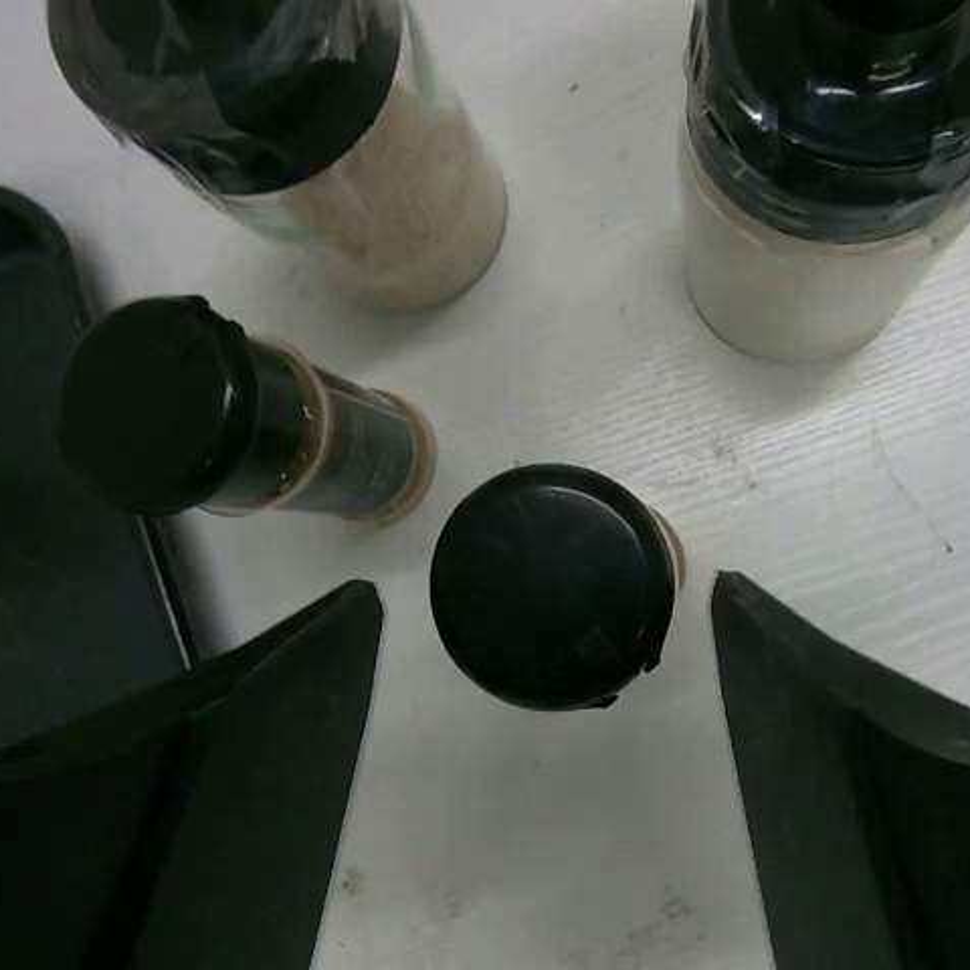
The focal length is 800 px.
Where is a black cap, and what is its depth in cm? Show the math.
Pixel: (552, 585)
Edges: (553, 465), (553, 710)
Apparent size = 710 - 465 = 245 px
True size: about 3.9 cm
Depth = focal length * true size / apparent size = 800 * 3.9 / 245 = 12.7 cm
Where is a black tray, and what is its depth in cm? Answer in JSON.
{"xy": [49, 597], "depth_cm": 26.0}
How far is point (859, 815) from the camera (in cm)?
7.3
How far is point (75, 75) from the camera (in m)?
0.143
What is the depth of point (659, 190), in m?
0.238
